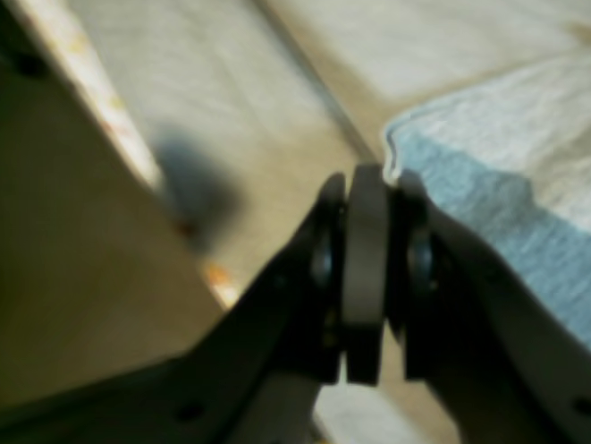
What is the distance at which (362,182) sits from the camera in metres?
0.107

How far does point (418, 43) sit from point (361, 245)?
0.531 feet

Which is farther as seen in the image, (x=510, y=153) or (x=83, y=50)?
(x=83, y=50)

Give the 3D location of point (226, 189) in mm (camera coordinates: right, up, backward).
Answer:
(-34, 17, -266)

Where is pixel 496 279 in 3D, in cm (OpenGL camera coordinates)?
(3.3, -0.9, -7.6)

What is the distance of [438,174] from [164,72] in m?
0.171

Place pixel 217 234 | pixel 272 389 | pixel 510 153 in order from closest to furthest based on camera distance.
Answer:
pixel 272 389, pixel 510 153, pixel 217 234

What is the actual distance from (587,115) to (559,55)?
0.037 metres

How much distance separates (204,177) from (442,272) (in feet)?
0.664

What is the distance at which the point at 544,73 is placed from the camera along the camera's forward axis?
7.27 inches

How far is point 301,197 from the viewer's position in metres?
0.245

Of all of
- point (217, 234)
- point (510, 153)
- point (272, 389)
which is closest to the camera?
point (272, 389)

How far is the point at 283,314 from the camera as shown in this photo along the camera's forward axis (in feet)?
0.252

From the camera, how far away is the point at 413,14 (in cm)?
22.0

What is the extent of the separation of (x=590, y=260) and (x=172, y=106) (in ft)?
0.731

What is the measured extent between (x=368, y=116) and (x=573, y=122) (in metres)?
0.093

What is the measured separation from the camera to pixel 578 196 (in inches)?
6.45

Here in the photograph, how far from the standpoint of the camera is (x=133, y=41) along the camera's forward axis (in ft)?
0.962

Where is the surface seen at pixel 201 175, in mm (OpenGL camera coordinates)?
(-48, 25, -273)

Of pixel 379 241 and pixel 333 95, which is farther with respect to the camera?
pixel 333 95

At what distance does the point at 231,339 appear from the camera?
7.4 cm

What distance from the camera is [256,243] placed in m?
0.257
